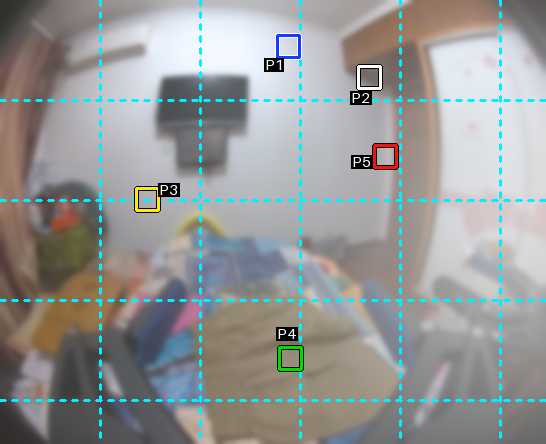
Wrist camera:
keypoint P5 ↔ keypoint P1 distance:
1.67m
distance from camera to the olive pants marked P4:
0.34m
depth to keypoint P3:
1.49m
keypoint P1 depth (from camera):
1.51m
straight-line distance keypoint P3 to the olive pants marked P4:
1.63m
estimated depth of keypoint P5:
2.21m
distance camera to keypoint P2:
1.80m
